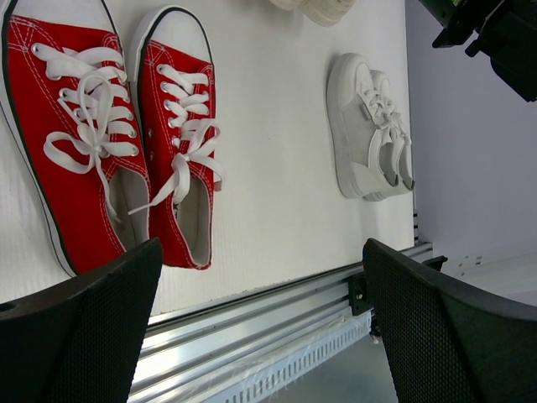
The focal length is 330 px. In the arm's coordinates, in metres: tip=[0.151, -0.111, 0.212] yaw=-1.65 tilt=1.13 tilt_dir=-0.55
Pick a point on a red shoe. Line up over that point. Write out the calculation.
Red shoe: pixel (68, 108)
Going straight down, the gripper lands at: (126, 235)
Error right in the image ≈ -0.052 m
Error up in the image ≈ 0.082 m
Image right, in the arm's axes = (cos(yaw), sin(yaw)) = (cos(-1.65), sin(-1.65)) = (-0.079, -0.997)
Image up, in the arm's axes = (-sin(yaw), cos(yaw)) = (0.997, -0.079)
Move = error right × image right + error up × image up = -0.052 × (-0.079, -0.997) + 0.082 × (0.997, -0.079) = (0.086, 0.045) m
Goal = tip + move = (0.151, -0.111) + (0.086, 0.045) = (0.237, -0.066) m
Length of the move = √(0.086² + 0.045²) = 0.097 m
Lined up before the move (within 0.02 m)? 0.097 ≥ 0.02, so no
